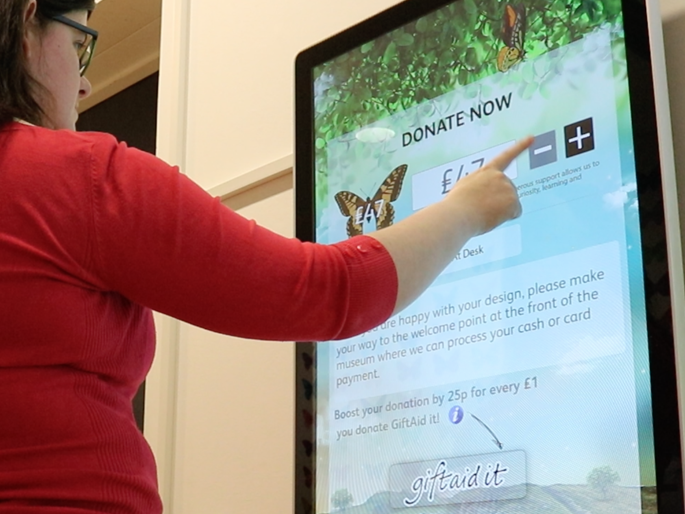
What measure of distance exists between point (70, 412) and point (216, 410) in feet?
3.64

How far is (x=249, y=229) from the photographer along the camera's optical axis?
2.99ft

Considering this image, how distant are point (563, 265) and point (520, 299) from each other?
0.08 meters

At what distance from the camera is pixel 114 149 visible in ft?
2.96

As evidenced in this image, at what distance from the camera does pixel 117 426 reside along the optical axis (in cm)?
90

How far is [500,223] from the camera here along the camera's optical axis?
1.09 meters

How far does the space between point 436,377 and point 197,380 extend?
0.83 m

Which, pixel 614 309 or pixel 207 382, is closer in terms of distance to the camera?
pixel 614 309

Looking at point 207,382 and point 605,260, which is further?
point 207,382

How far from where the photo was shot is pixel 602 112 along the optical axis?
46.9 inches

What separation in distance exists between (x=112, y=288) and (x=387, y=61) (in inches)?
31.8

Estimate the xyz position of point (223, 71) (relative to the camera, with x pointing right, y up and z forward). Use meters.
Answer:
(-0.28, 0.43, 2.21)

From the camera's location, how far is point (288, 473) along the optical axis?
1.74m

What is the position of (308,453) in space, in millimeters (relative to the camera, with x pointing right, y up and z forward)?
(-54, -314, 1510)

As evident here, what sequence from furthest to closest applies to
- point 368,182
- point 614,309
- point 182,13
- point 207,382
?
point 182,13
point 207,382
point 368,182
point 614,309

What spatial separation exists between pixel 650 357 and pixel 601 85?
1.19 feet

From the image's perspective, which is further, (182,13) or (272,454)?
(182,13)

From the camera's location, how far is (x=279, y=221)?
1.94 m

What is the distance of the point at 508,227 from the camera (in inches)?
50.8

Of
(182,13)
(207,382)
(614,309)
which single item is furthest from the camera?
(182,13)

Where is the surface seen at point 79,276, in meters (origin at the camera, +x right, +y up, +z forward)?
(-0.24, -0.02, 0.87)

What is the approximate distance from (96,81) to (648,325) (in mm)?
2531

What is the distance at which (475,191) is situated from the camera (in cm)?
106
